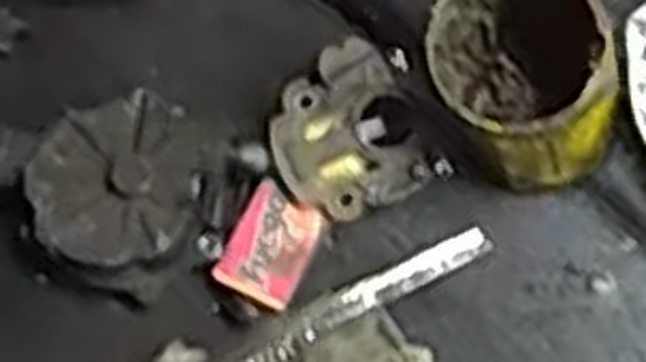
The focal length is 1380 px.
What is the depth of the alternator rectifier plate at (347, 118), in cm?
64.0
